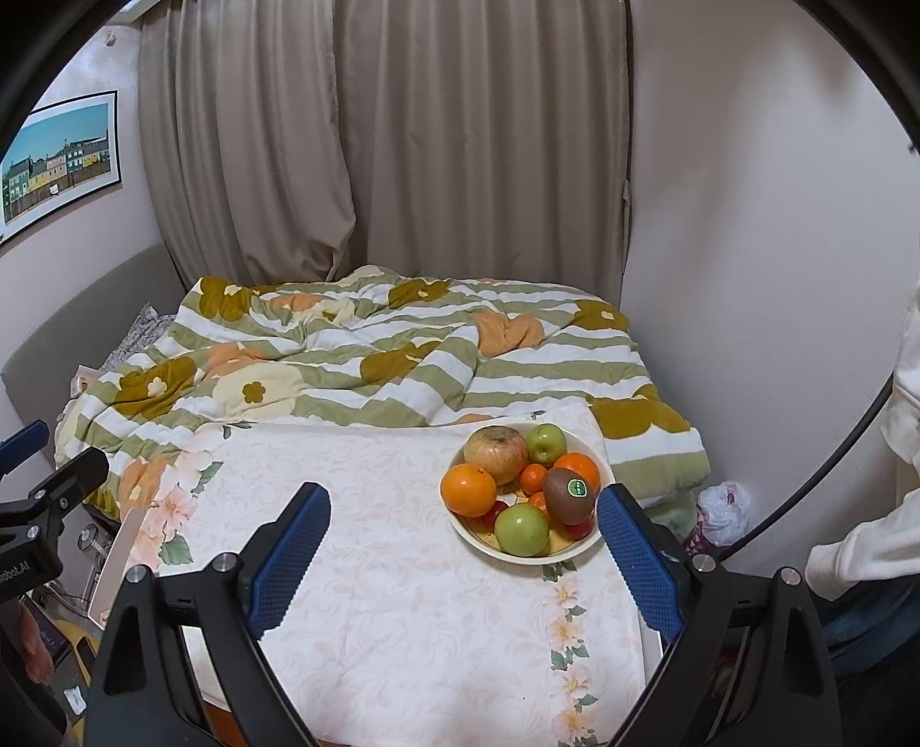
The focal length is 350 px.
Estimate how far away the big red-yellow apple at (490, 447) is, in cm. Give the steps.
Real size ≈ 7.0 cm
Endpoints: (471, 435), (523, 468)
Size in pixels = √((523 - 471)² + (468 - 435)²) = 62 px
Distance = focal length × real size / size in pixels = 350 × 7.0 / 62 = 39.5 cm
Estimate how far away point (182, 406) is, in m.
0.800
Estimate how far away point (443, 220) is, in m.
1.342
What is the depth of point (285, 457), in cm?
45.4
